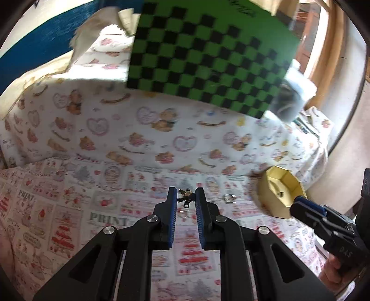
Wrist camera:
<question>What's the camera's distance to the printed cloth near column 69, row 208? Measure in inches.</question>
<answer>5.4 inches.</answer>
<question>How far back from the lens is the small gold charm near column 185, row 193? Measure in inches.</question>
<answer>5.3 inches.</answer>
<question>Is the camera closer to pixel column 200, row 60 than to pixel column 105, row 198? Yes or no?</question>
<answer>Yes.</answer>
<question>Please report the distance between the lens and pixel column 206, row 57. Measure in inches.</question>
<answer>4.2 inches.</answer>
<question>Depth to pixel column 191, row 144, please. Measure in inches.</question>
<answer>8.4 inches.</answer>
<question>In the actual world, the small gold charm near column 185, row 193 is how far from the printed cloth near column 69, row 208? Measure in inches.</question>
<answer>6.3 inches.</answer>
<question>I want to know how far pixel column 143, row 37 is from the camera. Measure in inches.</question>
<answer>3.5 inches.</answer>
